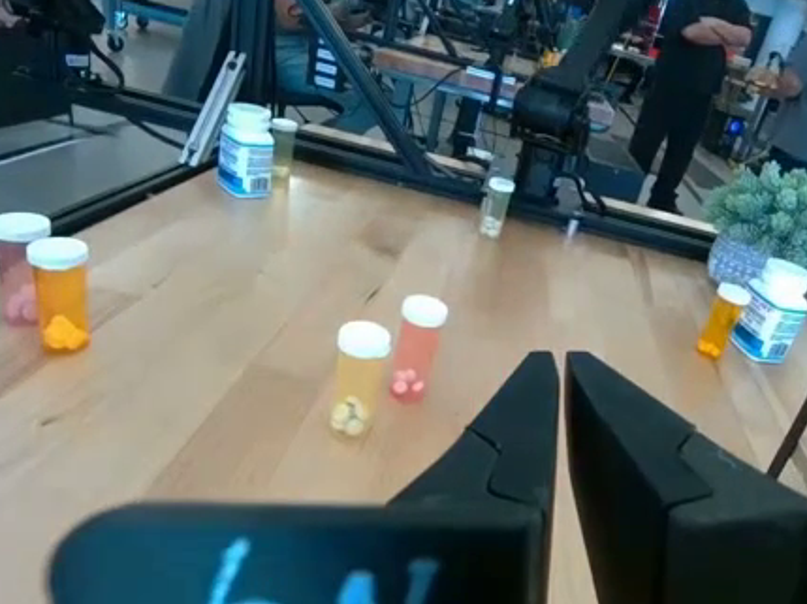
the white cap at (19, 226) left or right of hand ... Left.
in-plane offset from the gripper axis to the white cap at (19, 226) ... Left: 27.0 centimeters / down: 2.8 centimeters.
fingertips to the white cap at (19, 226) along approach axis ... 21.9 centimeters.
